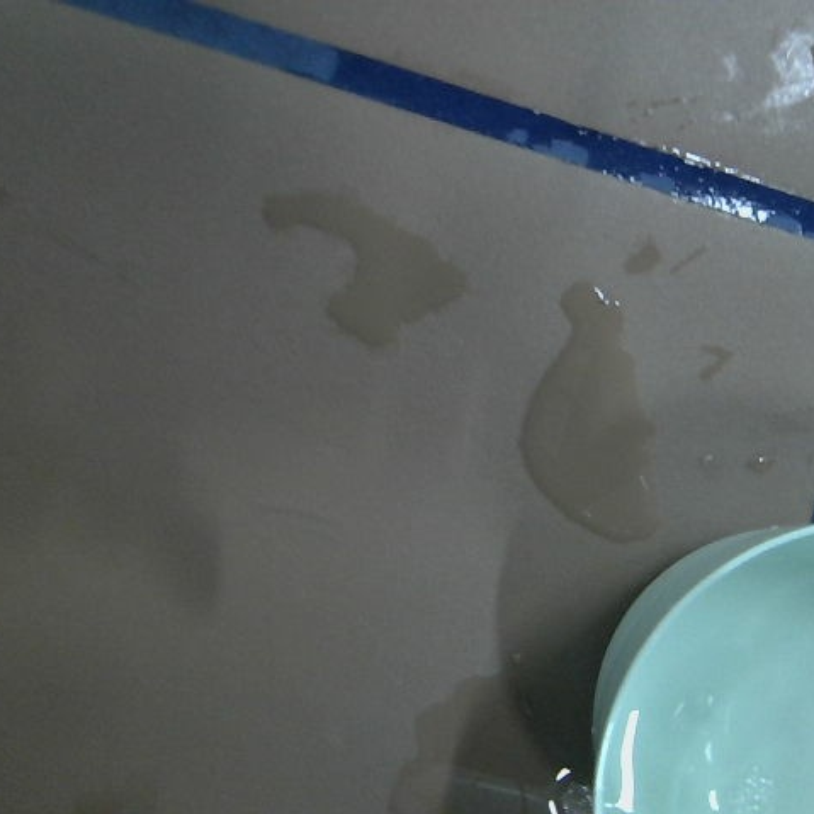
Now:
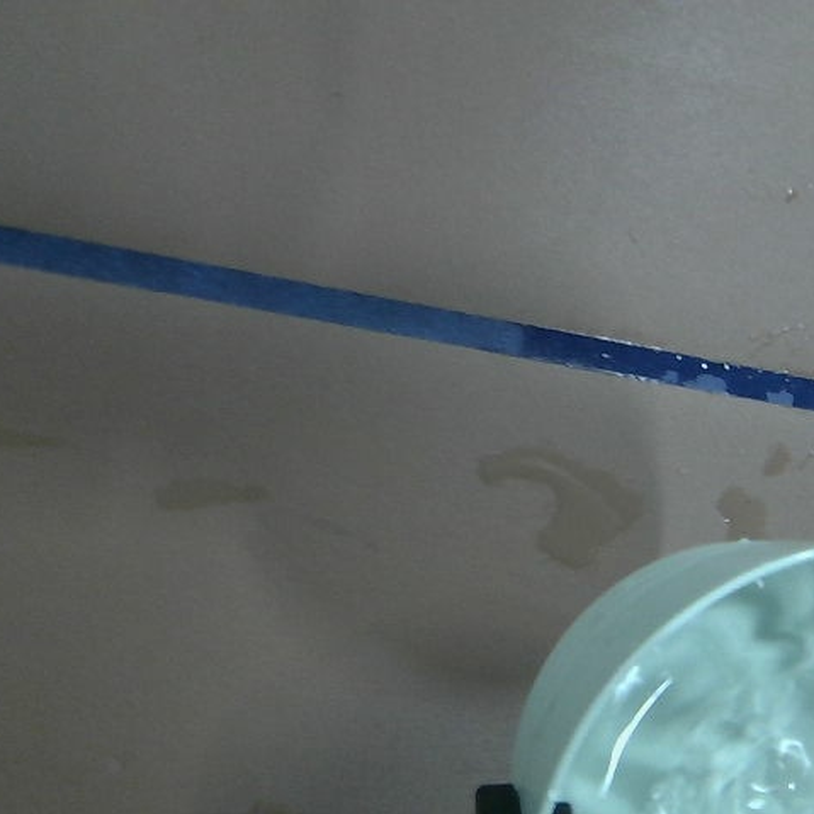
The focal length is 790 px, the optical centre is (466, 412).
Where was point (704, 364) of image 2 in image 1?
[563, 128]
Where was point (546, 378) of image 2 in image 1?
[360, 114]
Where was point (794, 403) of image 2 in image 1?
[675, 191]
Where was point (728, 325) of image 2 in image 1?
[598, 84]
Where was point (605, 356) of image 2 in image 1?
[438, 100]
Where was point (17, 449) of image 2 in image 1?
out of view
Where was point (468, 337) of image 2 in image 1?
[269, 53]
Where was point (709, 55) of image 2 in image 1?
out of view
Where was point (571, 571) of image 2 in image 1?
[368, 349]
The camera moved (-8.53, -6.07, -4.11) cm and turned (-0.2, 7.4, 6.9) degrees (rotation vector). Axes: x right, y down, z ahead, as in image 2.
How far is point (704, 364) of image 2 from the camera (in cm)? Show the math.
Same point in image 1: (563, 128)
Lens distortion: small
Without the rotation = (563, 128) rotated by (0.2, -7.4, -6.9) degrees = (426, 123)
Disparity in x = 426 - 704 = -278 px
Pixels from centre = 426 - 466 = -40 px
Depth = (focal length * move right - pixels from centre * move ahead) / disparity = (790 * (-8.53) - (-40) * (-4.11)) / (-278) = (-6738.7 - 164.4) / (-278) = -6903.1 / (-278) = 24.8 cm
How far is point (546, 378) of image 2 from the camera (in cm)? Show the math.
Same point in image 1: (360, 114)
Lens distortion: small
Without the rotation = (360, 114) rotated by (0.2, -7.4, -6.9) degrees = (217, 124)
Disparity in x = 217 - 546 = -329 px
Pixels from centre = 217 - 466 = -249 px
Depth = (focal length * move right - pixels from centre * move ahead) / disparity = (790 * (-8.53) - (-249) * (-4.11)) / (-329) = (-6738.7 - 1023.39) / (-329) = -7762.09 / (-329) = 23.6 cm
